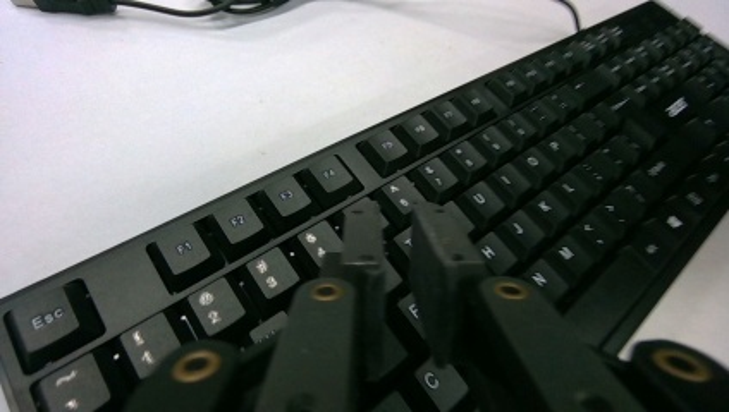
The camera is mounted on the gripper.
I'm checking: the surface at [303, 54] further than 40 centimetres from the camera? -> No.
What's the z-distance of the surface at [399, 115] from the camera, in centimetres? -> 16.9
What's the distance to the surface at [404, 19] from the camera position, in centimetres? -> 24.8
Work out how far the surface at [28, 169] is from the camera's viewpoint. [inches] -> 5.7
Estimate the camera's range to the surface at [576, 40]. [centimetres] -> 23.5
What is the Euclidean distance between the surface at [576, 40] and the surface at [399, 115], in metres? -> 0.150
